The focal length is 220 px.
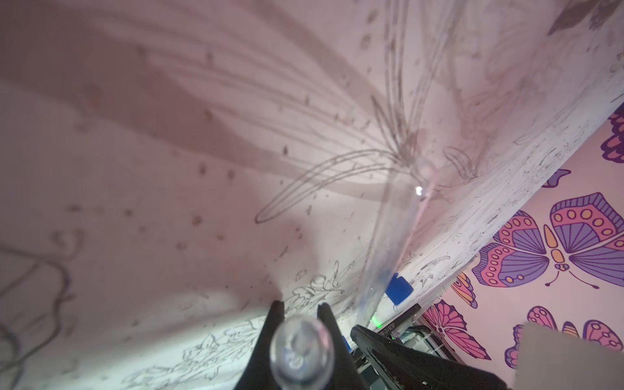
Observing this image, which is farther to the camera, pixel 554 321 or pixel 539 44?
pixel 554 321

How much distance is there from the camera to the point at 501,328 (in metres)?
0.50

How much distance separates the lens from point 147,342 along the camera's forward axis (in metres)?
0.06

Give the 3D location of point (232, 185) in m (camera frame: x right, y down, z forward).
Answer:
(-0.015, -0.001, 0.048)

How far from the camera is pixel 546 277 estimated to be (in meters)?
0.41

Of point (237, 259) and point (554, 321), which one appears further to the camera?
point (554, 321)

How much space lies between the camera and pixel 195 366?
0.09 m

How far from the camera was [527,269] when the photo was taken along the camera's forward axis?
432 millimetres

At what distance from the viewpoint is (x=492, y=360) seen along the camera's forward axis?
0.53 m

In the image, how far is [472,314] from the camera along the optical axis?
21.50 inches

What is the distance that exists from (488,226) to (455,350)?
0.50m

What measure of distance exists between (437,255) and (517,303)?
0.41 metres

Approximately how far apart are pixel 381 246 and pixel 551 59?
4.25 inches

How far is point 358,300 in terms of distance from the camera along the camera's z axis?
0.535ft

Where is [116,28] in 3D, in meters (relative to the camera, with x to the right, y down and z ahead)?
(-0.022, -0.018, 0.026)

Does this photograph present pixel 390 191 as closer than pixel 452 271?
Yes

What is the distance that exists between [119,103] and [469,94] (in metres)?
0.10

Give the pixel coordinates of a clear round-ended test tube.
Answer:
(302, 351)
